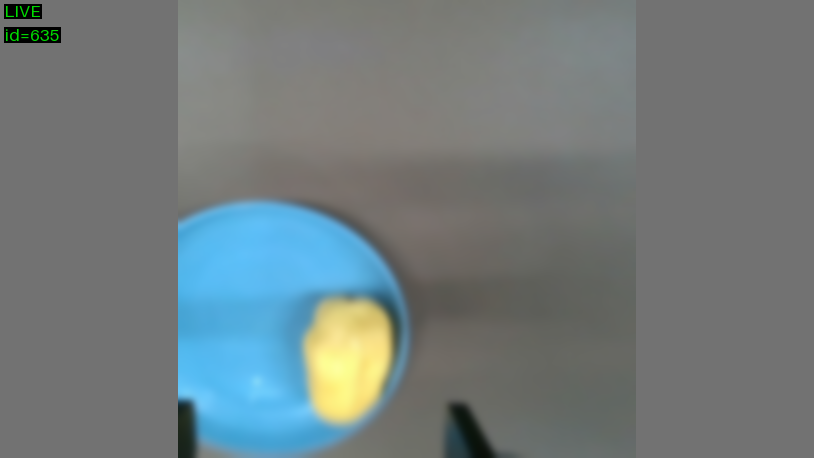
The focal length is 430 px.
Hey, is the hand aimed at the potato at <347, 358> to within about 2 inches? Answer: yes
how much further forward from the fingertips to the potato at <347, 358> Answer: roughly 4.3 inches
